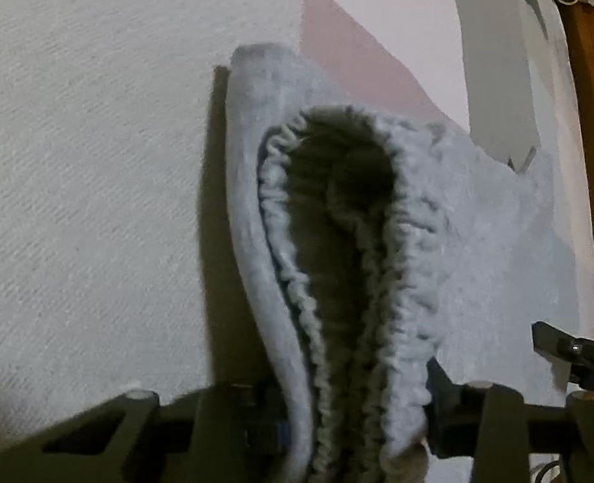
| camera-to-bedsheet located at (35, 134) distance (centimeters) | 9.2 |
